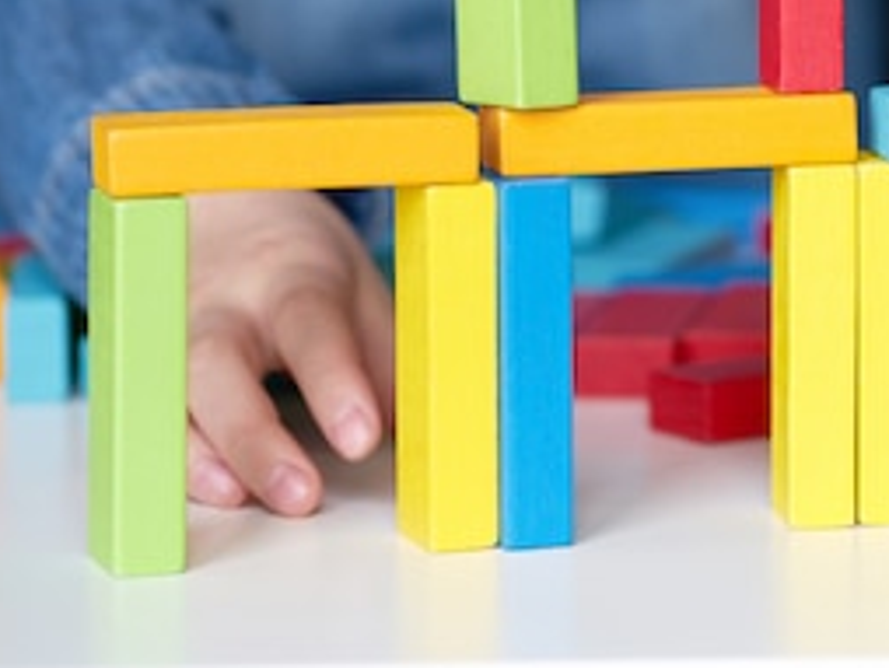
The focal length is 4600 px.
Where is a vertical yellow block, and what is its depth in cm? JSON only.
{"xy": [446, 365], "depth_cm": 90.1}
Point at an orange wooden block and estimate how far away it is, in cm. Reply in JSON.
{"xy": [670, 134], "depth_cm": 90.6}
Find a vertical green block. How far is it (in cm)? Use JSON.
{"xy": [138, 386], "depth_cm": 88.8}
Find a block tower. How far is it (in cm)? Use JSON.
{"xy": [561, 138], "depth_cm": 90.3}
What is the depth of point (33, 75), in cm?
107.8
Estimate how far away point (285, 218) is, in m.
1.019
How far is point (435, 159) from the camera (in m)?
0.896
